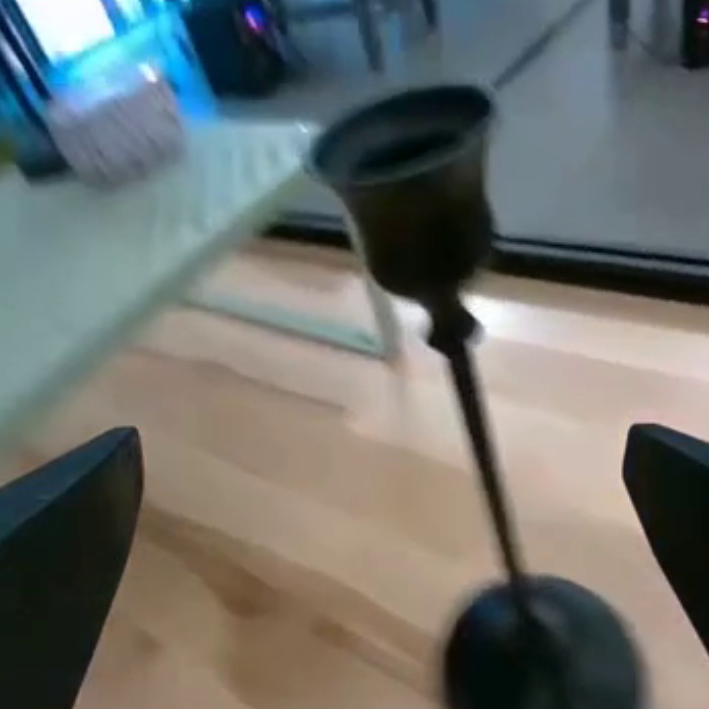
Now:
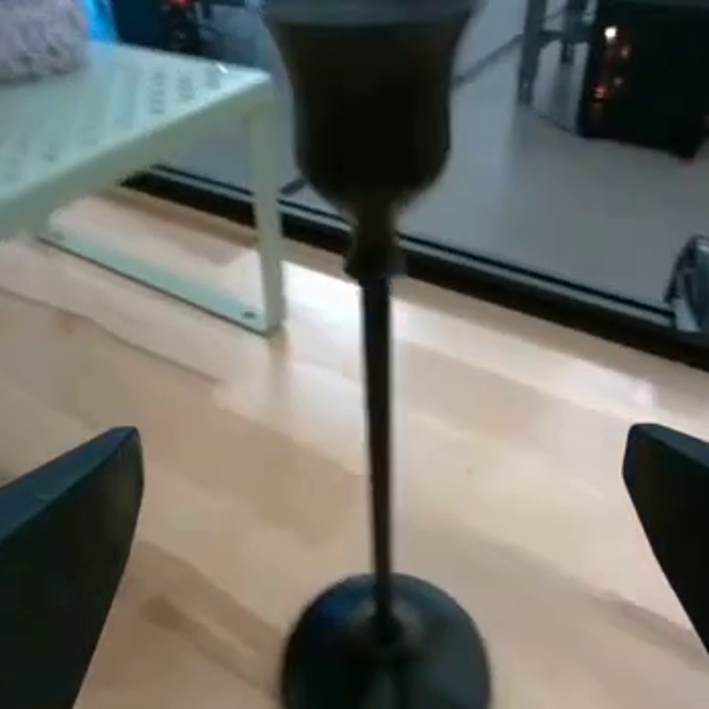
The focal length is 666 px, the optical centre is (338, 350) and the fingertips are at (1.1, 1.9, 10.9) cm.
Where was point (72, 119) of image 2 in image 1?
[181, 204]
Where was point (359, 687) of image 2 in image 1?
[518, 686]
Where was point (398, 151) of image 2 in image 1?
[450, 255]
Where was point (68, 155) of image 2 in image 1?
[183, 241]
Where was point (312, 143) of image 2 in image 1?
[379, 262]
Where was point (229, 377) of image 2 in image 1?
[356, 405]
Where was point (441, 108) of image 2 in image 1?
[482, 208]
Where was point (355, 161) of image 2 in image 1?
[417, 269]
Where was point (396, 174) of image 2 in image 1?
[452, 271]
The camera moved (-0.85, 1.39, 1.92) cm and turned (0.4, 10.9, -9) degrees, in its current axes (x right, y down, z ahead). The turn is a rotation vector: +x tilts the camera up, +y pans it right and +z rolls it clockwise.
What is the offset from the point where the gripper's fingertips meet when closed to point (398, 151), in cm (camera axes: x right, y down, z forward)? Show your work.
Match in image 1: (450, 255)
Lens distortion: small
Without the rotation = (450, 255) rotated by (-0.4, -10.9, 9) degrees = (336, 270)
Shift in y = 270 - 151 = 119 px
Pixels from centre = 270 - 350 = -80 px
Depth = (focal length * move down - pixels from centre * move ahead) / shift = (666 * 1.39 - (-80) * 1.92) / 119 = (925.74 - (-153.6)) / 119 = 1079.34 / 119 = 9.1 cm
Right of the camera = (x - centre x) * depth / focal length = (398 - 338) * 9.1 / 666 = 0.8 cm
Down from the camera = (y - centre y) * depth / focal length = (151 - 350) * 9.1 / 666 = -2.7 cm
Offset = (right, down, depth) - fingertips = (0.8, -2.7, 9.1) - (1.1, 1.9, 10.9) = (-0.3, -4.6, -1.8) cm
Between the fingers? no
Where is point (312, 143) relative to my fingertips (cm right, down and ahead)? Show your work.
Match in image 1: (379, 262)
Lens distortion: small
Without the rotation = (379, 262) rotated by (-0.4, -10.9, 9) degrees = (265, 264)
Shift in y = 264 - 143 = 121 px
Pixels from centre = 264 - 350 = -86 px
Depth = (focal length * move down - pixels from centre * move ahead) / shift = (666 * 1.39 - (-86) * 1.92) / 121 = (925.74 - (-165.12)) / 121 = 1090.86 / 121 = 9.0 cm
Right of the camera = (x - centre x) * depth / focal length = (312 - 338) * 9.0 / 666 = -0.4 cm
Down from the camera = (y - centre y) * depth / focal length = (143 - 350) * 9.0 / 666 = -2.8 cm
Offset = (right, down, depth) - fingertips = (-0.4, -2.8, 9.0) - (1.1, 1.9, 10.9) = (-1.5, -4.7, -1.9) cm
Between the fingers? no
